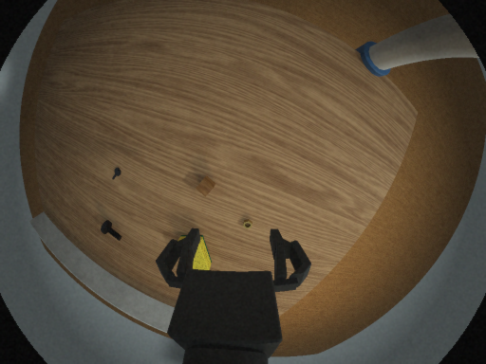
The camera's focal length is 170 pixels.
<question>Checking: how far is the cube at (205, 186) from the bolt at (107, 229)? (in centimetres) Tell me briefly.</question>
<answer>Roughly 38.2 cm.</answer>
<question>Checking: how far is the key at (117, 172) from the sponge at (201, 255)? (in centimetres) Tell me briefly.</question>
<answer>Roughly 30.9 cm.</answer>
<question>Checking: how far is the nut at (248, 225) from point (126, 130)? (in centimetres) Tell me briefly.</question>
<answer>Roughly 37.3 cm.</answer>
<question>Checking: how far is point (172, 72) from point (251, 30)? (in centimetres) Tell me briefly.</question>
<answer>Roughly 18.8 cm.</answer>
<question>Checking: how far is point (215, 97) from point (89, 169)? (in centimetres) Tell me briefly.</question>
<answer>Roughly 44.0 cm.</answer>
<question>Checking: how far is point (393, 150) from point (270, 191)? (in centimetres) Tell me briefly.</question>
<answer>Roughly 34.9 cm.</answer>
